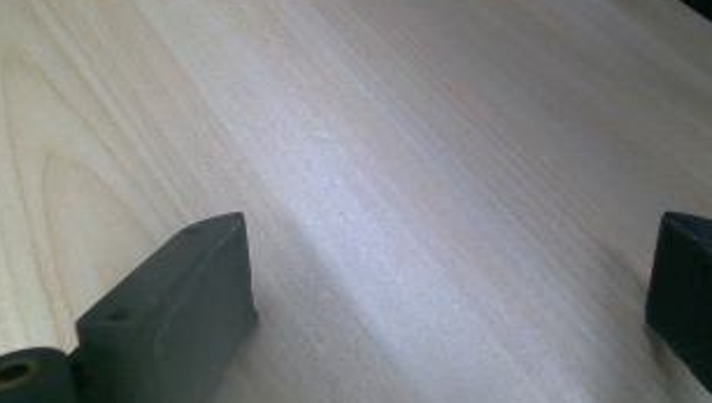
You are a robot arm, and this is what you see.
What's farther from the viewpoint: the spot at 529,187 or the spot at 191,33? the spot at 191,33
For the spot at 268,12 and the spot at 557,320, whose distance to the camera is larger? the spot at 268,12
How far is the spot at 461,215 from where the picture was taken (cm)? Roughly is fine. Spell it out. eleven centimetres
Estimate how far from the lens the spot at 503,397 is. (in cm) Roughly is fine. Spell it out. nine centimetres
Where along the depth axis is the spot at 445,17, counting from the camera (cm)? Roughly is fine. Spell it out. fourteen centimetres
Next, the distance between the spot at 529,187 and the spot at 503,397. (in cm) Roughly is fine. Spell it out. five centimetres
